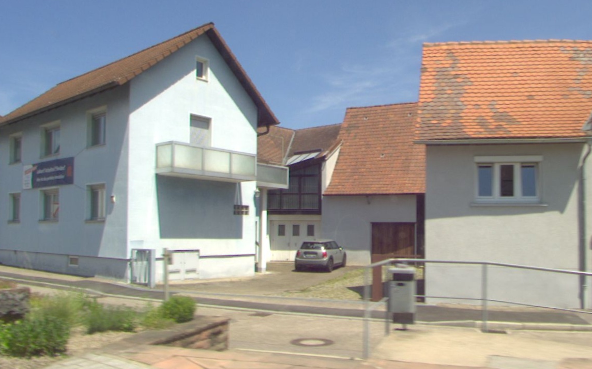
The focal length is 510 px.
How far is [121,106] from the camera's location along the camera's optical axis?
1823 centimetres

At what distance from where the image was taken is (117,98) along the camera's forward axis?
724 inches

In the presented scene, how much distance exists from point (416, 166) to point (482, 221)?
552 inches

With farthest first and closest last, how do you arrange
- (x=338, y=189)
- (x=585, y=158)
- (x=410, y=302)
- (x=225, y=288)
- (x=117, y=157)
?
(x=338, y=189)
(x=117, y=157)
(x=225, y=288)
(x=585, y=158)
(x=410, y=302)

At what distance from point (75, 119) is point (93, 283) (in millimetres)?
6858

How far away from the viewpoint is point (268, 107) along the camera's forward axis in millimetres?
21434

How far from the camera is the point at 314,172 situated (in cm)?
3497

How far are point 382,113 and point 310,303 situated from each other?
18916mm

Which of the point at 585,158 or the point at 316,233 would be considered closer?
the point at 585,158

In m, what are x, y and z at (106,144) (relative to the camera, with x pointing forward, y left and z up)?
(18.75, 6.60, 1.31)

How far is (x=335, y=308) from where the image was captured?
12335 mm

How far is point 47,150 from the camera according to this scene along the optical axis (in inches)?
902

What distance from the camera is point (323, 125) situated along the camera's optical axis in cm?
3448

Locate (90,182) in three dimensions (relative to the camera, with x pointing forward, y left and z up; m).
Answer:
(19.46, 7.43, 0.04)

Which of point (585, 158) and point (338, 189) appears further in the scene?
point (338, 189)

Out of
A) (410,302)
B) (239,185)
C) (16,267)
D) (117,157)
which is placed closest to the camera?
(410,302)

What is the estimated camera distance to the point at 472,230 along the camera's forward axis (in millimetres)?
12574

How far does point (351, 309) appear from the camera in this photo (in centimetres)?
1211

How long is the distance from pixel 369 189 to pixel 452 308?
1470 cm

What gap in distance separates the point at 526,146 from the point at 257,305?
787 centimetres

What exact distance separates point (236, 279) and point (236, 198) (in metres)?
3.16

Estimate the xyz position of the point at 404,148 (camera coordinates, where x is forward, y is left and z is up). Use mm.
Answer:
(27468, -5919, 1893)

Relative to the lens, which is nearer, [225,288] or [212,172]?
[225,288]
